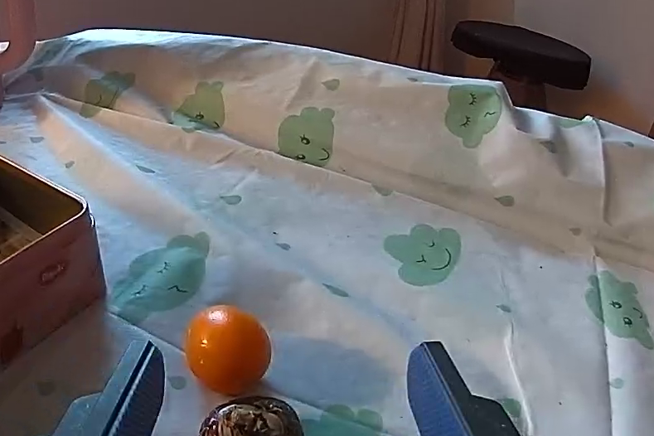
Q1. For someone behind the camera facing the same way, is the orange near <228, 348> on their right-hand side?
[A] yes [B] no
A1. B

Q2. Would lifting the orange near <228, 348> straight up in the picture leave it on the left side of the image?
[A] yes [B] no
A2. A

